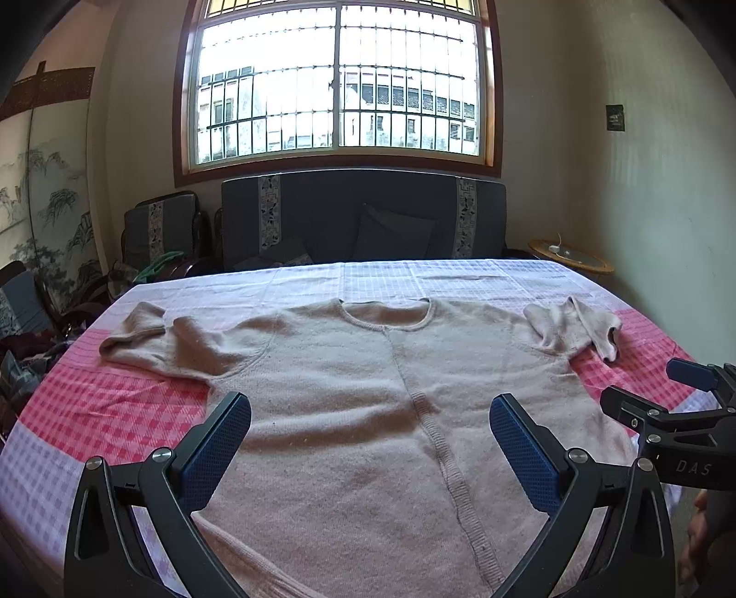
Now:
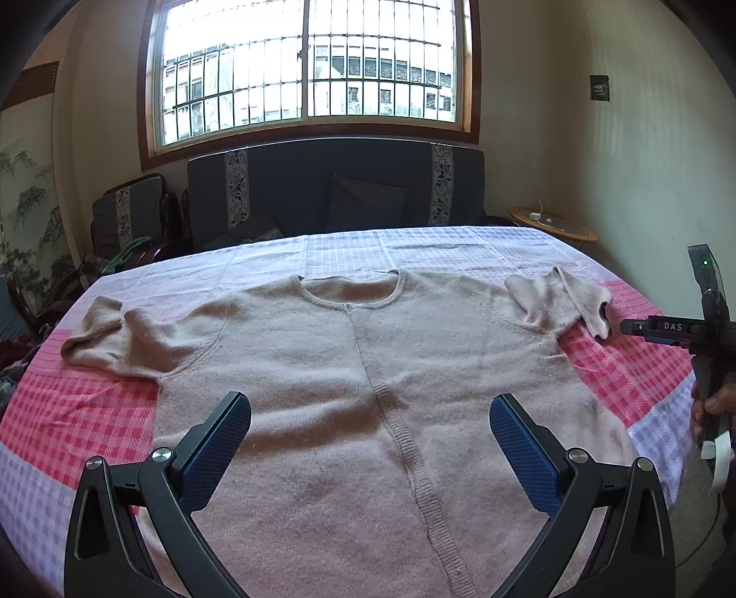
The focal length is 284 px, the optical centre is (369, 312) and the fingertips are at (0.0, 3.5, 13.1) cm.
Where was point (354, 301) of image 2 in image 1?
[391, 323]
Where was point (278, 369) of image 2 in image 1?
[325, 377]
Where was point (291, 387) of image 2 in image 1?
[339, 393]
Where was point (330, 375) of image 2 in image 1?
[373, 384]
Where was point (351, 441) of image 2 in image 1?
[391, 439]
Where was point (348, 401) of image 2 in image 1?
[390, 405]
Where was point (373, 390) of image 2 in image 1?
[411, 397]
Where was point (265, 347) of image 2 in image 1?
[312, 359]
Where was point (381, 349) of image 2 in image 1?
[416, 365]
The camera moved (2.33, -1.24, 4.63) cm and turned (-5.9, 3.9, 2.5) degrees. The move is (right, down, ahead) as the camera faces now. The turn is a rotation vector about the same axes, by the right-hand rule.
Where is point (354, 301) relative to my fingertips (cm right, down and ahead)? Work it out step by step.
In image 1: (391, 323)
Lens distortion: small
Corrected for the turn = (391, 323) rotated by (5.9, -3.9, -2.5) degrees = (371, 293)
Parallax in x = 371 - 354 = 17 px
Pixels from centre = 371 - 369 = 2 px
Depth = (focal length * move right - pixels from centre * move ahead) / parallax = (284 * 2.33 - 2 * 4.63) / 17 = (661.72 - 9.26) / 17 = 652.46 / 17 = 38.4 cm
Right of the camera = (x - centre x) * depth / focal length = (354 - 369) * 38.4 / 284 = -2.0 cm
Down from the camera = (y - centre y) * depth / focal length = (301 - 312) * 38.4 / 284 = -1.5 cm
Offset = (right, down, depth) - fingertips = (-2.0, -1.5, 38.4) - (0.0, 3.5, 13.1) = (-2.0, -5.0, 25.3) cm
Would closing now pinch that exact spot? no
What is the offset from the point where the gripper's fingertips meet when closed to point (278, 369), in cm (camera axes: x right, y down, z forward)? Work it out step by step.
In image 1: (325, 377)
Lens distortion: too large to triangulate
Depth ~ 27.1 cm
Right of the camera ~ -9.2 cm
Down from the camera ~ 5.7 cm
Offset = (right, down, depth) - fingertips = (-9.2, 5.7, 27.1) - (0.0, 3.5, 13.1) = (-9.2, 2.2, 14.0) cm
Would closing now pinch that exact spot? no
